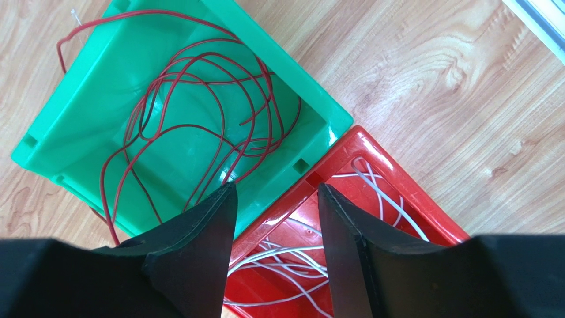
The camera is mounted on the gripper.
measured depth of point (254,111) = 216 mm.
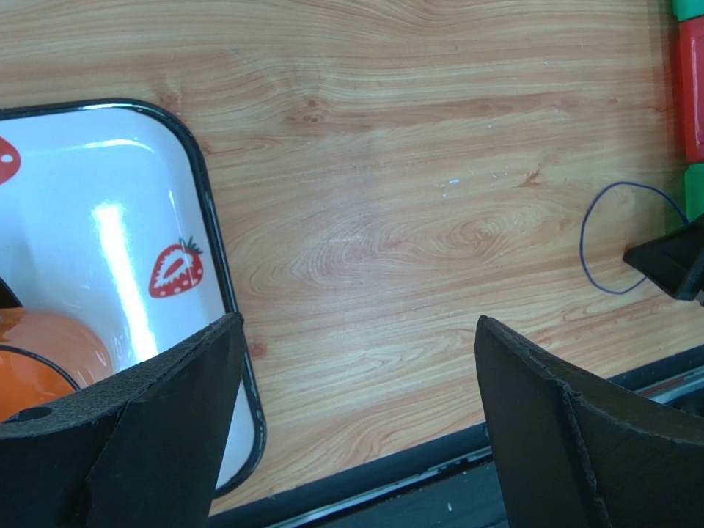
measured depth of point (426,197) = 370 mm.
